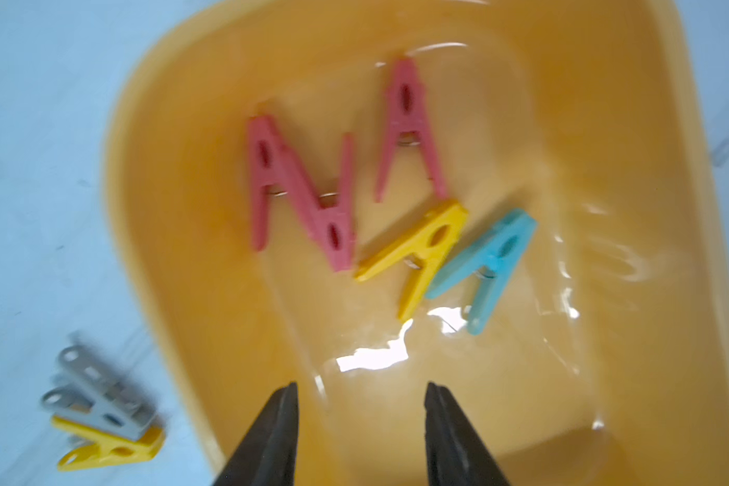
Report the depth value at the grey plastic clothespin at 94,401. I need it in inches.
approximately 7.1 in

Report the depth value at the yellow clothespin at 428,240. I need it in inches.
approximately 6.0 in

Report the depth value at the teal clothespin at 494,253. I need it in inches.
approximately 6.0 in

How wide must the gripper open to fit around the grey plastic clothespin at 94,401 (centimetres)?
approximately 3.1 cm

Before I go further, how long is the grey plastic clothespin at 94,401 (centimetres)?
approximately 4.7 cm

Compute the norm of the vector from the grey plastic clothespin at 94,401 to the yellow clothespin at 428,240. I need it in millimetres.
approximately 187 mm

